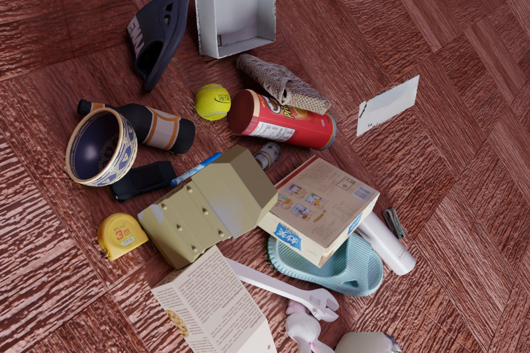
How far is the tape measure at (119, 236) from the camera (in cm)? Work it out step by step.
Opposite edges: (102, 254), (143, 230)
Actual size across the view ≈ 6.9 cm
Size in pixels = sqrt((143 - 102)^2 + (254 - 230)^2) = 48 px
Focal length ≈ 450 px
Depth = focal length * actual size / size in pixels = 450 * 6.9 / 48 = 64.7 cm
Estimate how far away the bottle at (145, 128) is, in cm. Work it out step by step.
Opposite edges: (78, 103), (194, 139)
Actual size across the view ≈ 19.3 cm
Size in pixels = sqrt((194 - 78)^2 + (139 - 103)^2) = 121 px
Depth = focal length * actual size / size in pixels = 450 * 19.3 / 121 = 71.8 cm
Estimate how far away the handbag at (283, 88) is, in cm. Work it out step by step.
Opposite edges: (241, 54), (322, 114)
Actual size across the view ≈ 20.0 cm
Size in pixels = sqrt((322 - 241)^2 + (114 - 54)^2) = 101 px
Depth = focal length * actual size / size in pixels = 450 * 20.0 / 101 = 89.1 cm
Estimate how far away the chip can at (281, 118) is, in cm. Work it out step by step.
Opposite edges: (229, 110), (336, 131)
Actual size across the view ≈ 21.6 cm
Size in pixels = sqrt((336 - 229)^2 + (131 - 110)^2) = 109 px
Depth = focal length * actual size / size in pixels = 450 * 21.6 / 109 = 89.2 cm
